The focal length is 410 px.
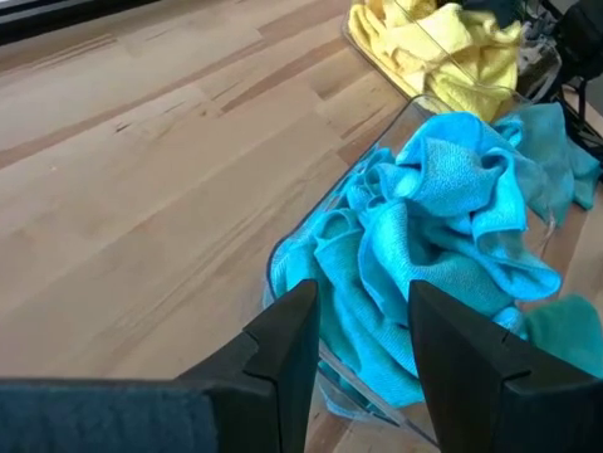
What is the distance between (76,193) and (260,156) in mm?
156

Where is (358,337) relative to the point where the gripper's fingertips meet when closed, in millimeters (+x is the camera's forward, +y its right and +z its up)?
(171, 21, -57)

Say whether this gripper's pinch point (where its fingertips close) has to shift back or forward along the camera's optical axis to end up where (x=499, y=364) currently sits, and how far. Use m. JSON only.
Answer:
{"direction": "back", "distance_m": 0.048}

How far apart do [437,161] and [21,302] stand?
291mm

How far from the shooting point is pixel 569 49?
55.5cm

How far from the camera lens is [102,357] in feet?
0.898

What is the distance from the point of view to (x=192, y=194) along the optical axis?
0.348 m

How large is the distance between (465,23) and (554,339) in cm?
34.8

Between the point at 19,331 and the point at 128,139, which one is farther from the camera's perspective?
the point at 128,139

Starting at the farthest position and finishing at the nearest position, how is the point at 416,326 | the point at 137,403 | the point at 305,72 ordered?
the point at 305,72
the point at 416,326
the point at 137,403

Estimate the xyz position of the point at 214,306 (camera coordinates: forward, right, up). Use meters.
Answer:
(0.315, -0.066, -0.061)

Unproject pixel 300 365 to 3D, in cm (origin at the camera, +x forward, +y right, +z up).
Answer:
(7.4, 0.0, -2.5)

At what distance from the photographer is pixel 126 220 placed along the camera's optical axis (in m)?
0.319

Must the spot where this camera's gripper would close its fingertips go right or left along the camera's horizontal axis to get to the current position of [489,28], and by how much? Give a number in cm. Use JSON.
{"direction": "right", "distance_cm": 18.7}

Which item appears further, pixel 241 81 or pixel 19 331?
pixel 241 81

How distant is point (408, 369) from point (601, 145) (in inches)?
22.07

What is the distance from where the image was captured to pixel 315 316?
90 millimetres

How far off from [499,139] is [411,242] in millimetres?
137

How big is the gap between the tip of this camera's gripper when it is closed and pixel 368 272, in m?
0.165

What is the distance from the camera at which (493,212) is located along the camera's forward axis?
277 millimetres

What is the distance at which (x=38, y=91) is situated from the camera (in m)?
0.339

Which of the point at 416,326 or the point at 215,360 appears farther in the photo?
the point at 416,326

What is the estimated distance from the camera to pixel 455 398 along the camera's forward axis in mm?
74

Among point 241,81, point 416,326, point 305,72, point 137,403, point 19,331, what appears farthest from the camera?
point 305,72

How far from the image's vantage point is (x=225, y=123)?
392 millimetres

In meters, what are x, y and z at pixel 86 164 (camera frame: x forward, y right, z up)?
(0.327, -0.166, 0.048)

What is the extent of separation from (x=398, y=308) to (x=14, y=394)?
248 millimetres
